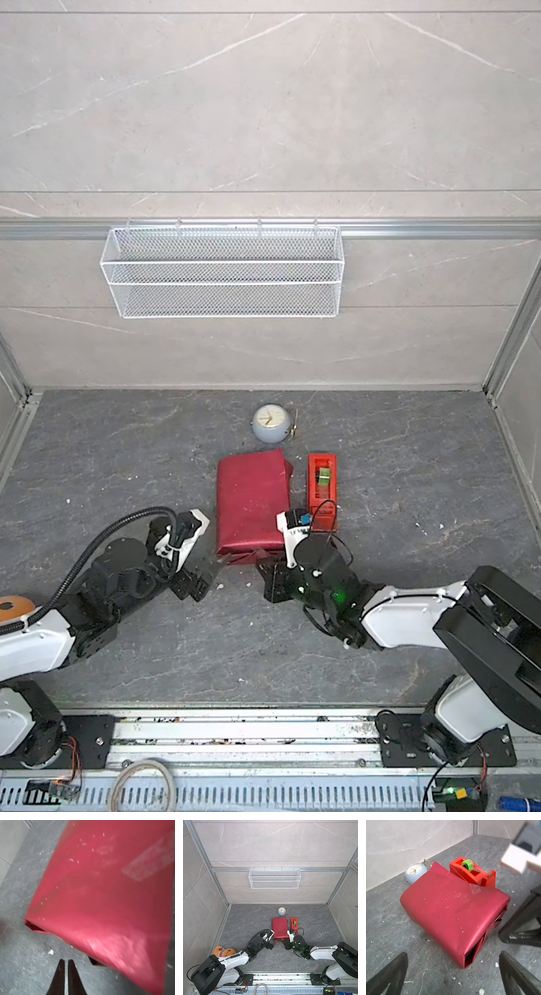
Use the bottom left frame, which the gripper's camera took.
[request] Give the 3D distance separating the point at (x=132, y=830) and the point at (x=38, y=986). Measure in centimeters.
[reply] roughly 23.2 centimeters
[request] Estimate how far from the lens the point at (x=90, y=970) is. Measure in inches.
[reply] roughly 5.4 inches
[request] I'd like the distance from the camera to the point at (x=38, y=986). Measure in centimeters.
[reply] roughly 15.6 centimeters
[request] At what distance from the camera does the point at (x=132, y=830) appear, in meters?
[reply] roughly 0.090 meters
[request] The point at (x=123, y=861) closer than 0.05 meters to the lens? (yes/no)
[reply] no
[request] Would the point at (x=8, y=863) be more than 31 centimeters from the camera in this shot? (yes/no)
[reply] yes
